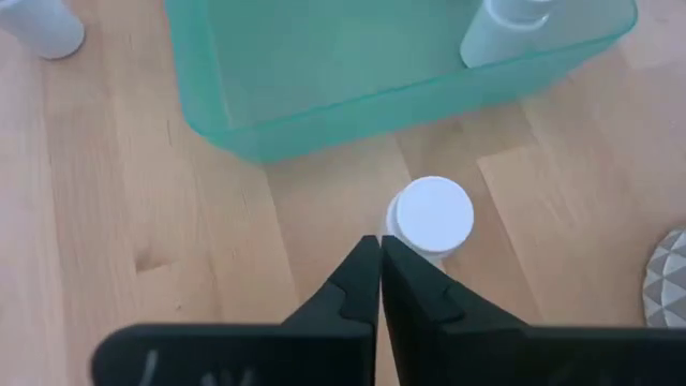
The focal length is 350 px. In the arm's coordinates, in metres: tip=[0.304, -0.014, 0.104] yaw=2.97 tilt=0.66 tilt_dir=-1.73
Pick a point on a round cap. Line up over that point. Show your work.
Round cap: at (434, 214)
Where the gripper would land: (361, 277)
Error right in the image: about 0.030 m
Error up in the image: about 0.022 m
Image right, in the arm's axes = (cos(yaw), sin(yaw)) = (cos(2.97), sin(2.97)) = (-0.985, 0.171)
Image up, in the arm's axes = (-sin(yaw), cos(yaw)) = (-0.171, -0.985)
Move = error right * image right + error up * image up = 0.030 * (-0.985, 0.171) + 0.022 * (-0.171, -0.985) = (-0.033, -0.017) m
Target = tip + move = (0.304, -0.014) + (-0.033, -0.017) = (0.271, -0.031) m
Length of the move = sqrt((-0.033)^2 + (-0.017)^2) = 0.037 m
Lined up already (within 0.02 m)? 0.037 >= 0.02, so no
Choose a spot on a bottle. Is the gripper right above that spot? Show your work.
Bottle: at (508, 21)
Where the gripper would land: (361, 277)
Error right in the image: about 0.087 m
Error up in the image: about 0.144 m
Image right, in the arm's axes = (cos(yaw), sin(yaw)) = (cos(2.97), sin(2.97)) = (-0.985, 0.171)
Image up, in the arm's axes = (-sin(yaw), cos(yaw)) = (-0.171, -0.985)
Move = error right * image right + error up * image up = 0.087 * (-0.985, 0.171) + 0.144 * (-0.171, -0.985) = (-0.110, -0.127) m
Target = tip + move = (0.304, -0.014) + (-0.110, -0.127) = (0.194, -0.141) m
Length of the move = sqrt((-0.110)^2 + (-0.127)^2) = 0.168 m
Lined up (within 0.02 m)? 0.168 >= 0.02, so no
